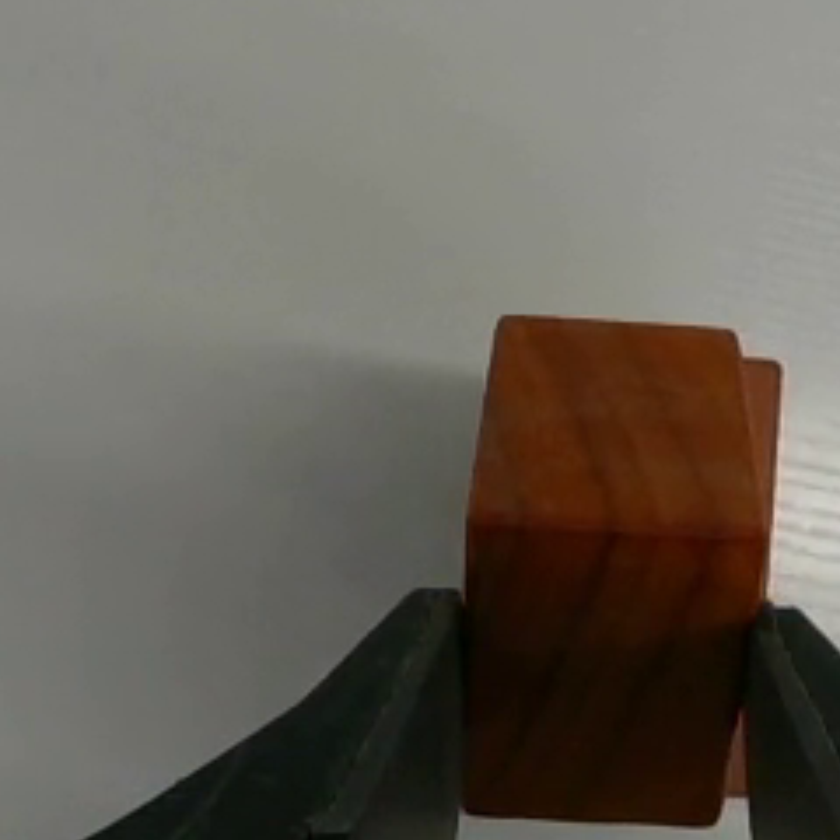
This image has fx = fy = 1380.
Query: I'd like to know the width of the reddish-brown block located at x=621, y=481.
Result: About 30 mm.
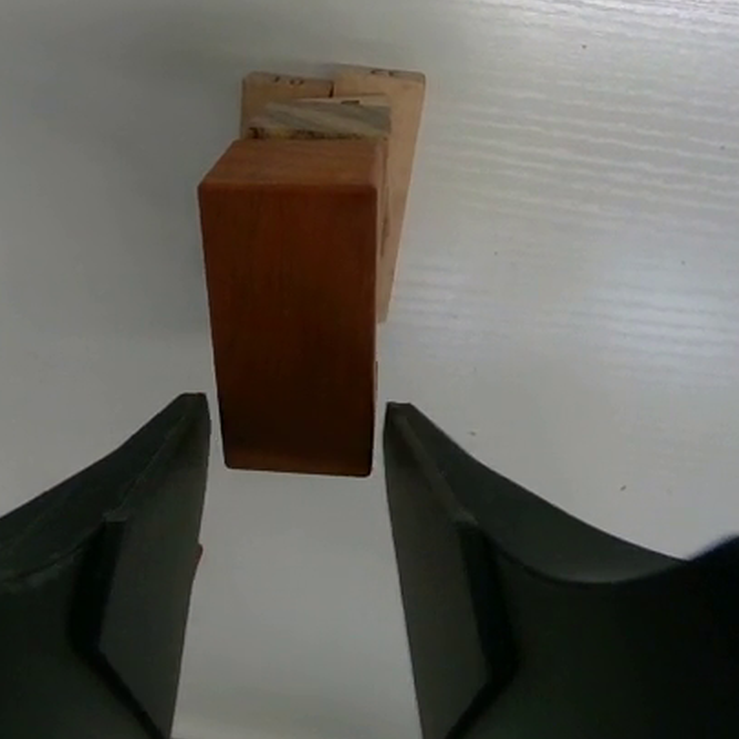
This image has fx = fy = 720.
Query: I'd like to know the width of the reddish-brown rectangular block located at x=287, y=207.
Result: About 29 mm.
